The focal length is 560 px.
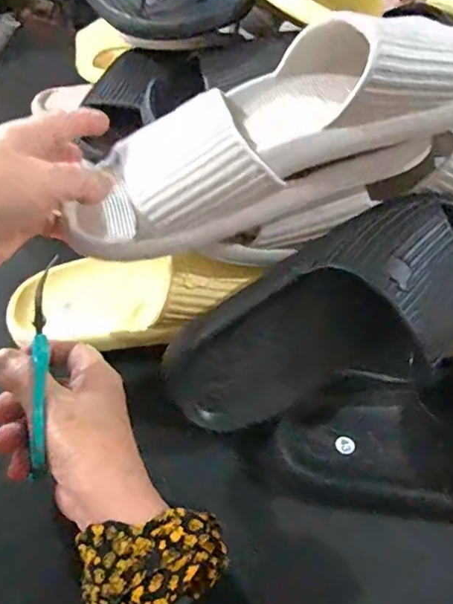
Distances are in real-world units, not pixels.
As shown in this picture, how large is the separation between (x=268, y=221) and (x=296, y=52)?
0.118 m

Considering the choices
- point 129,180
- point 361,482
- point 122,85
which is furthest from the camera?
point 122,85

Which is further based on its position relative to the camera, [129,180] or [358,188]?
[358,188]

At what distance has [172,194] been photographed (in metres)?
0.346

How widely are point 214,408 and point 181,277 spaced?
0.100 metres

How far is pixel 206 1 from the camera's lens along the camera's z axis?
1.632 ft

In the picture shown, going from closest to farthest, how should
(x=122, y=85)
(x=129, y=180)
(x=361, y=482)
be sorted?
(x=129, y=180)
(x=361, y=482)
(x=122, y=85)

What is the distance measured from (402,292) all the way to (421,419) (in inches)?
3.65

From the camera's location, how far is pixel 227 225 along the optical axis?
36.9 cm

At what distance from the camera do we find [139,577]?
10.59 inches

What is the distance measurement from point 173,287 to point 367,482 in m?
0.198

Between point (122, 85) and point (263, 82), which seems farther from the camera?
point (122, 85)

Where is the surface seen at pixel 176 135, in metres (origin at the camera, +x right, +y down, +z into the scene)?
(-0.033, -0.110, 0.371)

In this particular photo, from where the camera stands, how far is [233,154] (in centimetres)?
33.8

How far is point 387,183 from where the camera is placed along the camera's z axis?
0.405 m

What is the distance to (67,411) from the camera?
31.2 centimetres

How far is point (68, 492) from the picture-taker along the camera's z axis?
30.9cm

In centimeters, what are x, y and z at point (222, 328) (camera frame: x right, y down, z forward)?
(-0.2, 1.8, 37.7)

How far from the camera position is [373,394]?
0.405m

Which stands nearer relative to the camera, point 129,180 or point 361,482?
point 129,180

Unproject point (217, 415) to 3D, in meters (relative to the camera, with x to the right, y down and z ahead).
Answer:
(-0.006, 0.078, 0.377)

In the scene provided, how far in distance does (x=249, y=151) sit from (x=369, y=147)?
83 millimetres

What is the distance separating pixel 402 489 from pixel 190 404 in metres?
0.161
